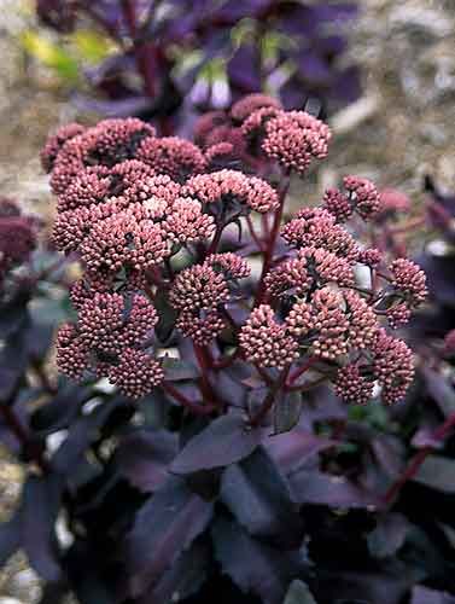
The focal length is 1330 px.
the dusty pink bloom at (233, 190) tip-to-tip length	3.1 cm
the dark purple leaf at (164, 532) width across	2.5 cm
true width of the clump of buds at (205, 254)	13.5 cm
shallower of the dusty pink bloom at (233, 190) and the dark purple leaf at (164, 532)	the dusty pink bloom
